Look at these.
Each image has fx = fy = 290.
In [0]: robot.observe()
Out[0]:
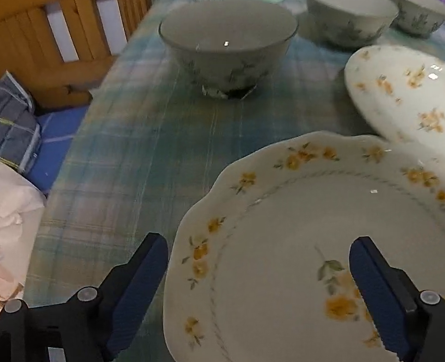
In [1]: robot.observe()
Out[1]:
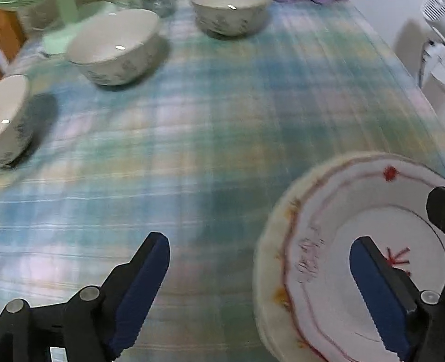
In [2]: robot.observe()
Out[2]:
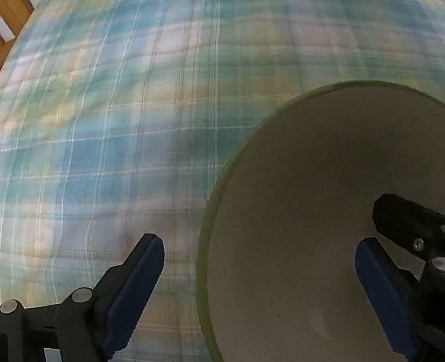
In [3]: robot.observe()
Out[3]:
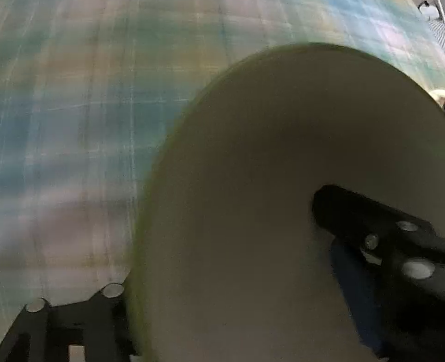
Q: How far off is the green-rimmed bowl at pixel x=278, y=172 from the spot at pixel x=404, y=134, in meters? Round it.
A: 0.05 m
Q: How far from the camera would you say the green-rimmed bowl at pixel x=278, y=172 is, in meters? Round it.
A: 0.10 m
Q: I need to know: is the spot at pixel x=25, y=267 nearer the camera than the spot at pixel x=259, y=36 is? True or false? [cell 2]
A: true
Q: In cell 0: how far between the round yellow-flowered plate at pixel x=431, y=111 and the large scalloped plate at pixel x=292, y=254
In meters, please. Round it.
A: 0.23 m
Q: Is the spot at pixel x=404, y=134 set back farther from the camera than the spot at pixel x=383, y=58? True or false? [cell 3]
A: false
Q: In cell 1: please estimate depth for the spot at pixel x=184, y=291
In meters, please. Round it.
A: 0.22 m
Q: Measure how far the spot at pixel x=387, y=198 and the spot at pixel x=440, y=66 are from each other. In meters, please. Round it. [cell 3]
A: 0.32 m
